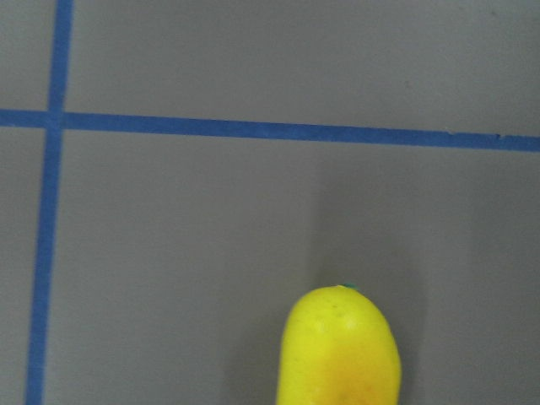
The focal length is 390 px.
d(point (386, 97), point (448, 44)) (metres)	0.05
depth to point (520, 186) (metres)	0.25
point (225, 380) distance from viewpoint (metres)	0.24
